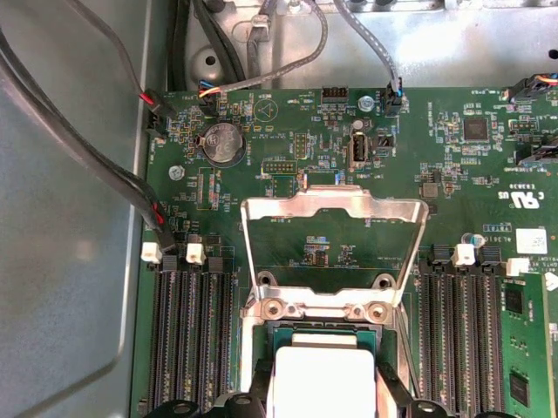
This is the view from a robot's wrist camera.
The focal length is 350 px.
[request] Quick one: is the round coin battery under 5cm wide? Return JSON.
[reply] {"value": true}
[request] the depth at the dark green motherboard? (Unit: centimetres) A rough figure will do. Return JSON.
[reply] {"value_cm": 16}
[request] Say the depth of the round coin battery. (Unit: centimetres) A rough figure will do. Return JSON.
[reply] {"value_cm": 17}
